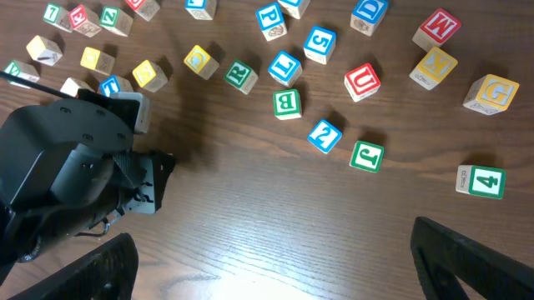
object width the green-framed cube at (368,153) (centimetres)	3
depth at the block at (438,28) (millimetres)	290
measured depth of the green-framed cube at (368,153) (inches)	12
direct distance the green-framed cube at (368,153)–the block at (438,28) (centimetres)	15
